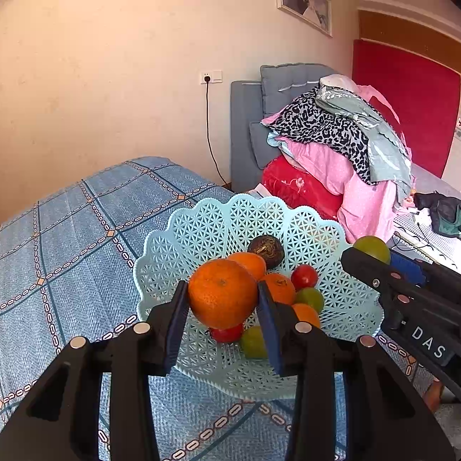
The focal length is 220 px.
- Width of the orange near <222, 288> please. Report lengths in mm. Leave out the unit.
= 37
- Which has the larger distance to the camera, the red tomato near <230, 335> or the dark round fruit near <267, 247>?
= dark round fruit
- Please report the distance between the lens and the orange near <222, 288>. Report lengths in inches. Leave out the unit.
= 4.2
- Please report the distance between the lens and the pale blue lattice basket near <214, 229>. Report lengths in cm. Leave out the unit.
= 25.3
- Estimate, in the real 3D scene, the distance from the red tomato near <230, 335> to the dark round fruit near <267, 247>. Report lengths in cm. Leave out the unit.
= 10.4
